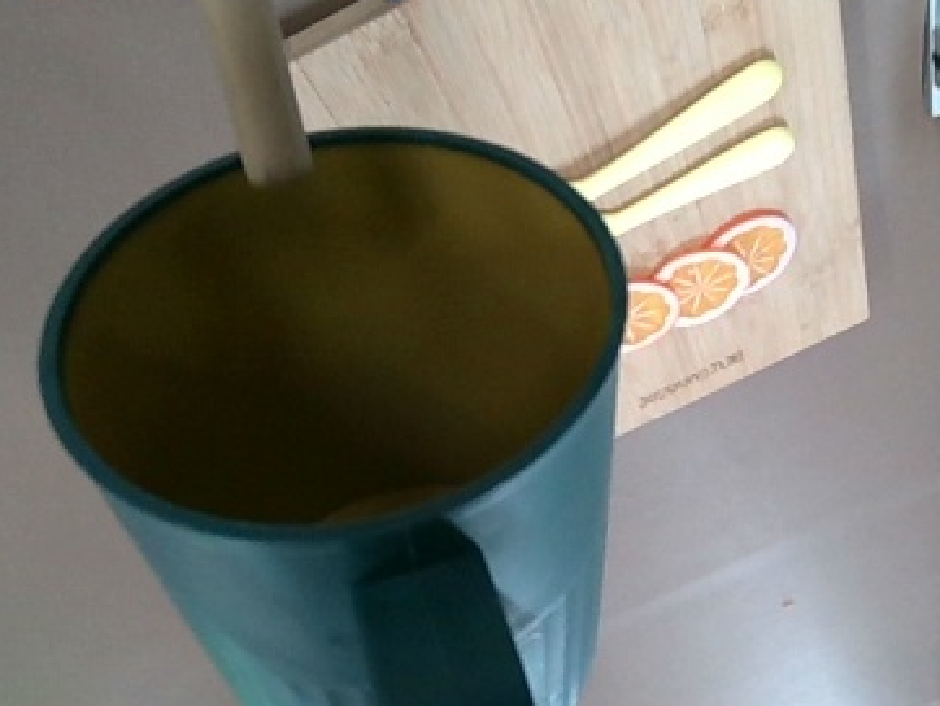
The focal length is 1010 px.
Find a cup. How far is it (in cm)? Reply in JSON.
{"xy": [338, 393], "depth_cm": 19.8}
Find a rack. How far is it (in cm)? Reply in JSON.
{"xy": [224, 3], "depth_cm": 12.8}
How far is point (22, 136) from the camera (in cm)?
39.0
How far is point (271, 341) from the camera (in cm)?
18.4
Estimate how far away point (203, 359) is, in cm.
17.5
